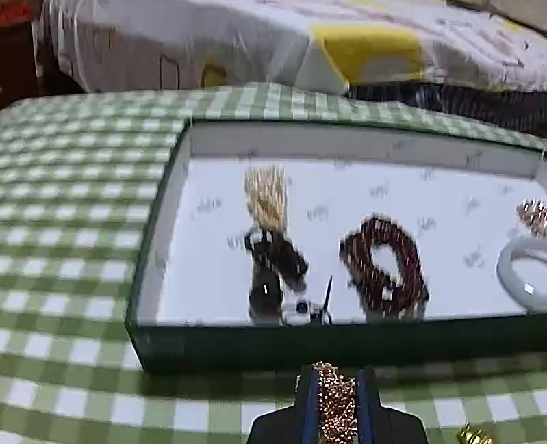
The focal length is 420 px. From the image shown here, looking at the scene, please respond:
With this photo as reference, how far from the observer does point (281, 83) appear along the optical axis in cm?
57.2

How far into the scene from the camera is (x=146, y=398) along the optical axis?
169 millimetres

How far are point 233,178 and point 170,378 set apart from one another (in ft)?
0.564

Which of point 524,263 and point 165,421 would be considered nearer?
point 165,421

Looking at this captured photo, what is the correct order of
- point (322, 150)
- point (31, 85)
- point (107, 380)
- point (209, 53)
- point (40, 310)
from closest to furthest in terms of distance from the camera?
1. point (107, 380)
2. point (40, 310)
3. point (322, 150)
4. point (209, 53)
5. point (31, 85)

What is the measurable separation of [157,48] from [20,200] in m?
0.661

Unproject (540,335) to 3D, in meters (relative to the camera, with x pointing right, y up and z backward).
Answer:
(0.136, -0.056, -0.180)

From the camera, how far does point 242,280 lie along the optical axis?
229 mm

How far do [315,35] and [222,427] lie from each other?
0.497 m

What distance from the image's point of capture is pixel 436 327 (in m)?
0.166

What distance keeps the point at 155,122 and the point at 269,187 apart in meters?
0.183

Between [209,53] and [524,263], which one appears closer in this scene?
[524,263]

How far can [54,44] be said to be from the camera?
1.725 m

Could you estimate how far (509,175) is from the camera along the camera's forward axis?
35.8cm

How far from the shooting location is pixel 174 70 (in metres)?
0.812

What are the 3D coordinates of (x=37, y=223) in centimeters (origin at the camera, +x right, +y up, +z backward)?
(-16.9, 0.4, -26.9)

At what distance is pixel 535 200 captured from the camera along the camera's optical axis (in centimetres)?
29.9

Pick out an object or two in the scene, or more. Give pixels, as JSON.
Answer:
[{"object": "gold bead chain", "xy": [337, 413]}]
